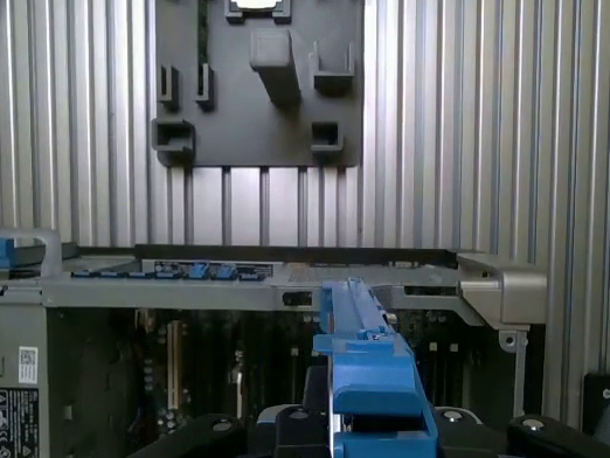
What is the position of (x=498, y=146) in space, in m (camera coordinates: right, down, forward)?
(0.200, -0.085, 0.474)

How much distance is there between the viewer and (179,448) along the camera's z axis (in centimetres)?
9.7

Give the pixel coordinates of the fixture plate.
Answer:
(258,76)

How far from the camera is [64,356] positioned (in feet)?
1.120

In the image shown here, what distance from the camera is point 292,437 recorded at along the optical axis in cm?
10.2

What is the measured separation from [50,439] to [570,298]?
489 millimetres

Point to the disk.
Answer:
(372, 368)

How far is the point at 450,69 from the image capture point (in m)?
0.477

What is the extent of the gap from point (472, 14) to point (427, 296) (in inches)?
12.73

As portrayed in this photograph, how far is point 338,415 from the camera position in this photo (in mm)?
106

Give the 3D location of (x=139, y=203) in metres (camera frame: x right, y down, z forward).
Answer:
(-0.171, -0.026, 0.487)

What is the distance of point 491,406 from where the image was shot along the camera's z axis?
1.231 ft

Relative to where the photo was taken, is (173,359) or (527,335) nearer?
(527,335)

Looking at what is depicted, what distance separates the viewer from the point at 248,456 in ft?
0.344

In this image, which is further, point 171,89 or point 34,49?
point 34,49

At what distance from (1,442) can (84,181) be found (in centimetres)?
25.9

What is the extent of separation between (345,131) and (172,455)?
0.411 meters

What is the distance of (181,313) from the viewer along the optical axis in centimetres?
46.5

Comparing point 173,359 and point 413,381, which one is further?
point 173,359
